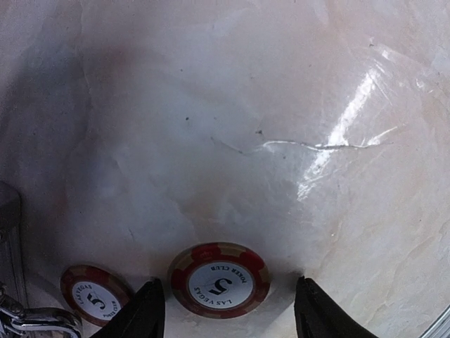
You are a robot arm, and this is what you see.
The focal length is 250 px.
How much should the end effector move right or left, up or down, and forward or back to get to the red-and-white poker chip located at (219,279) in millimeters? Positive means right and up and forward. (-4, 8, 1)
